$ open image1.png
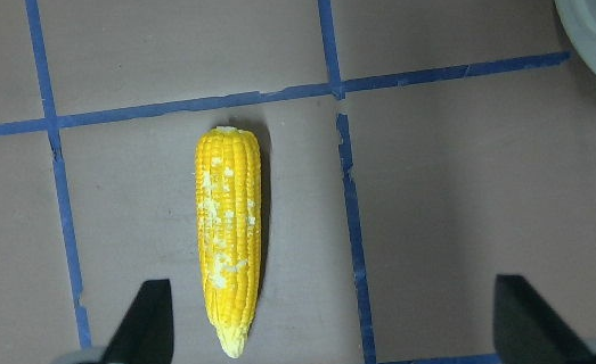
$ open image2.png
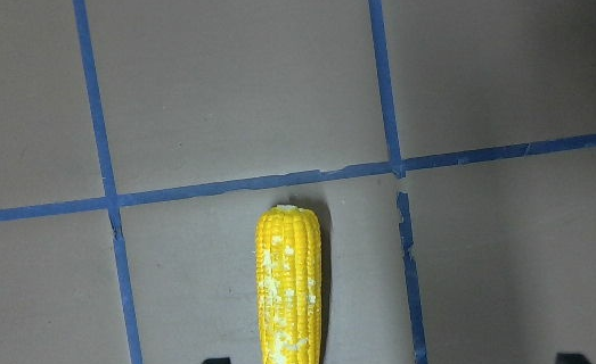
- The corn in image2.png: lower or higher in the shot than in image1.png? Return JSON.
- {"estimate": "lower"}
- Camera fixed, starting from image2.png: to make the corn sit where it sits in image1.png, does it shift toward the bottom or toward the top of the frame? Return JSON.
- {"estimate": "toward the top"}
